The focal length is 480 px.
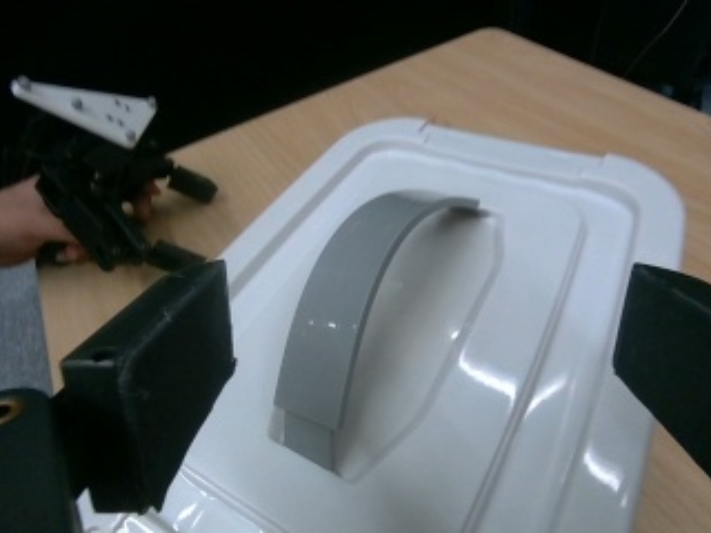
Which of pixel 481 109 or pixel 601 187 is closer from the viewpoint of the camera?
pixel 601 187

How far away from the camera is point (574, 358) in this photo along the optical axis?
0.529 feet

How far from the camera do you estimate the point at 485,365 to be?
0.166 meters

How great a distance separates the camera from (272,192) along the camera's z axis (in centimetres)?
45.6

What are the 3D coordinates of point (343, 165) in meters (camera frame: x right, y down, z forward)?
(-0.006, -0.052, 0.251)

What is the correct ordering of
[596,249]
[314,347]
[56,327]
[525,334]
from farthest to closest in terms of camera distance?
[56,327]
[596,249]
[525,334]
[314,347]

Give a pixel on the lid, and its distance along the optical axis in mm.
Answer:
(572,276), 182 mm

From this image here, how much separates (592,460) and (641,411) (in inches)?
0.87

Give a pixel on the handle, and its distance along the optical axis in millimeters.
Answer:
(349,300), 140 millimeters

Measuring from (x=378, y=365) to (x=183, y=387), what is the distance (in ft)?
0.324

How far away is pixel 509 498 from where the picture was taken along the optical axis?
0.455 feet

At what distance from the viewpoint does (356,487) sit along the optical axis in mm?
150

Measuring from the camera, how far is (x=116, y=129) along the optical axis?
327 millimetres

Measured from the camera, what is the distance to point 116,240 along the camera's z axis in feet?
1.147

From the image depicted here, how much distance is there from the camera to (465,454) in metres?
0.149

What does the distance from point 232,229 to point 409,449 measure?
0.314 m

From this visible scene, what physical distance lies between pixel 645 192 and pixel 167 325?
20.2 centimetres

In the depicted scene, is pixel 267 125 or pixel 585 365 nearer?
pixel 585 365

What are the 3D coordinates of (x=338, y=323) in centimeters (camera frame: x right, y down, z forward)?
(-0.5, 1.6, 13.9)
